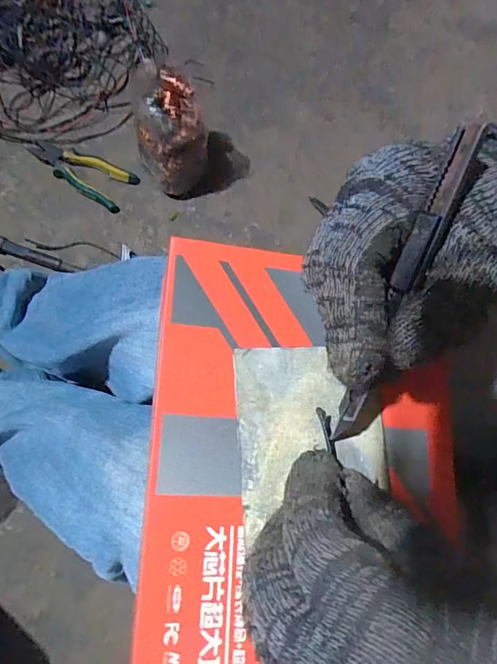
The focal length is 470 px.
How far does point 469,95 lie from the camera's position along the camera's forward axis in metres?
0.93

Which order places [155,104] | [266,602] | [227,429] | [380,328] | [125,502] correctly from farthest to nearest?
[155,104] → [125,502] → [227,429] → [380,328] → [266,602]

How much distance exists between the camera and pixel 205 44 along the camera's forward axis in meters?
0.84

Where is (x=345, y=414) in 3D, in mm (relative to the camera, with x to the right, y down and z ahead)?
(44, 37, 211)

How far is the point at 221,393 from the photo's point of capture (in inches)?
8.55

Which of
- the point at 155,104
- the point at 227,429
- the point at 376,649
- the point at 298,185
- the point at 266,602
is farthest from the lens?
the point at 298,185

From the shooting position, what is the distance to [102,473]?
0.948ft

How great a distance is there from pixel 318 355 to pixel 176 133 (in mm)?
530

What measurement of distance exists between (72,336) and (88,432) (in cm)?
10.6

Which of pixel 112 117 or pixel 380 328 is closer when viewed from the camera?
pixel 380 328

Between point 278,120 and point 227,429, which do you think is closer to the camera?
point 227,429

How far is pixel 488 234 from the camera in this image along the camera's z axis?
18.4 cm

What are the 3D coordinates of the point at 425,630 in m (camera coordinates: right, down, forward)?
(0.052, 0.087, 0.137)

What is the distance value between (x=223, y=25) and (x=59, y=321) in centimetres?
71.1

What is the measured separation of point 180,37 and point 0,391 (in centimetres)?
70.1

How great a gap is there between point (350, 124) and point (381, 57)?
185 mm

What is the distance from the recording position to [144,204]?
2.501 ft

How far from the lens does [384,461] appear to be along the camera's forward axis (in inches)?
9.09

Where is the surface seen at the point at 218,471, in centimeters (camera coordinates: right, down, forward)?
(-1.4, 6.3, 21.0)

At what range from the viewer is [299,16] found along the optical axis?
0.90 meters

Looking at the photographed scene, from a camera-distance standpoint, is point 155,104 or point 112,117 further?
point 112,117

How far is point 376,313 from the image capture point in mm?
186

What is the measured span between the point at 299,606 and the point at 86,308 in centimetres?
30.8
